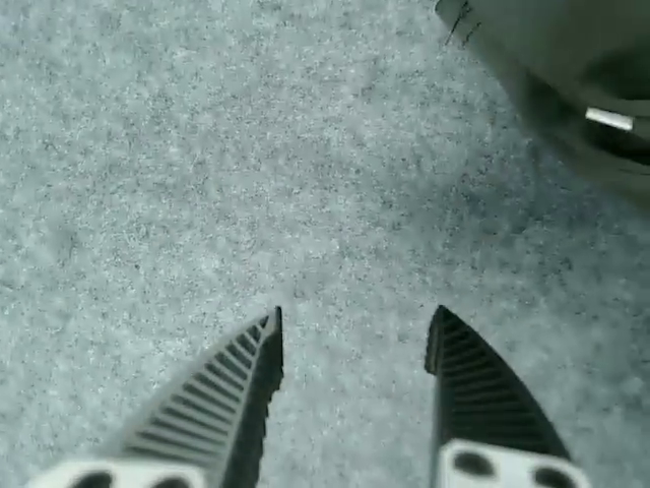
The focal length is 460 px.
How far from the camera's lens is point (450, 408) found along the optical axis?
88mm

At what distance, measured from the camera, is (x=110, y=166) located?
18.5cm

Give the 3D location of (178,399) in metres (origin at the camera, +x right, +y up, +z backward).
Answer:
(-0.027, -0.031, -0.093)

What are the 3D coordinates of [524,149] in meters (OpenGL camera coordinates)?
(0.077, 0.034, -0.171)

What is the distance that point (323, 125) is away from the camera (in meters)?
0.179

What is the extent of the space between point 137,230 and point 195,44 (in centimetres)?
7.6

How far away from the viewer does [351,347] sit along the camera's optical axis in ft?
0.623

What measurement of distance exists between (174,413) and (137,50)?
143 millimetres

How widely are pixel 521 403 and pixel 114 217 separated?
0.163 m

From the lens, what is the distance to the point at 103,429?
20.4cm

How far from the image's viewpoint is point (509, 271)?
180 mm

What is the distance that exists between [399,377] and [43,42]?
0.635 ft

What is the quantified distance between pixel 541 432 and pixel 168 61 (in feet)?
0.553

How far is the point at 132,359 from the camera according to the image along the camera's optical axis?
0.657 feet

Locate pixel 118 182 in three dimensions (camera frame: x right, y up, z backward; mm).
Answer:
(-79, 24, -186)

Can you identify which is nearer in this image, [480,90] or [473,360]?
[473,360]

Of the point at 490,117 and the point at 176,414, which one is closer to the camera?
the point at 176,414

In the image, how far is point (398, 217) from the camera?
0.594ft

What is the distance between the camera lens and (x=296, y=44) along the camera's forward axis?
174 mm

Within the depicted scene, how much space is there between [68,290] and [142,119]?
0.261ft

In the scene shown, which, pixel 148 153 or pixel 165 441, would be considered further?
pixel 148 153
